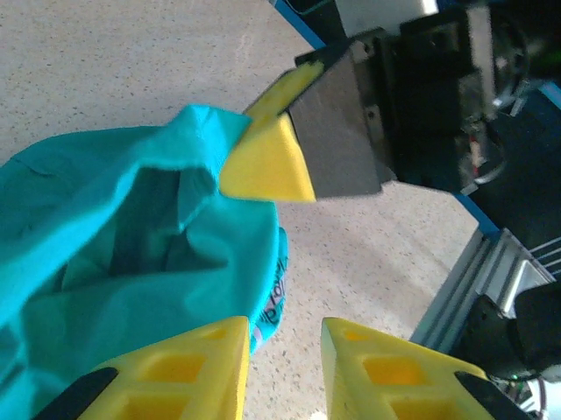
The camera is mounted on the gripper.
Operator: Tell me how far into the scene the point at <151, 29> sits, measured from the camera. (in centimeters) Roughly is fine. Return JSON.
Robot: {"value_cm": 51}
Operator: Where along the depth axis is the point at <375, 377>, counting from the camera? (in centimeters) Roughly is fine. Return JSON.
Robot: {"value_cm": 7}
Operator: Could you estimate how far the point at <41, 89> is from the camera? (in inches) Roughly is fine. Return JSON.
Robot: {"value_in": 15}
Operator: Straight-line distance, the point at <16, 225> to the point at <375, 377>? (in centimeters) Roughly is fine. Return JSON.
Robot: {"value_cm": 30}
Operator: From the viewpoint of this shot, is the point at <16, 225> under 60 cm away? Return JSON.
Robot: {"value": true}
